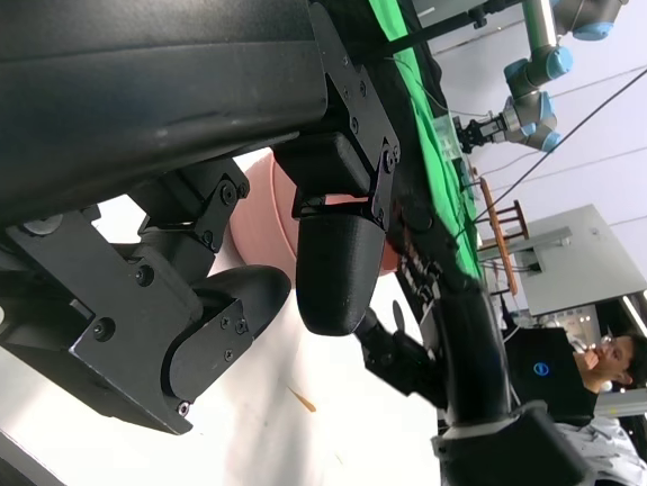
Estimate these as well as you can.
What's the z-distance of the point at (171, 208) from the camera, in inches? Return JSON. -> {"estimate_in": 5.1}
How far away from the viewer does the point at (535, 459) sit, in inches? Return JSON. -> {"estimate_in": 8.4}
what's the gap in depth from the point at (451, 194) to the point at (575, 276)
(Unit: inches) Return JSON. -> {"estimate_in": 17.4}
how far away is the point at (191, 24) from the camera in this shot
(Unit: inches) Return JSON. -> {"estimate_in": 2.7}
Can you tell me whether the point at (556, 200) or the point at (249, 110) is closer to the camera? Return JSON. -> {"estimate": "point at (249, 110)"}
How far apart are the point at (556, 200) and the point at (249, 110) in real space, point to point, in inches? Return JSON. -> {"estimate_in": 102.6}
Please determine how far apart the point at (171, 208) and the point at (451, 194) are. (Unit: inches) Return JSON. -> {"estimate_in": 43.3}
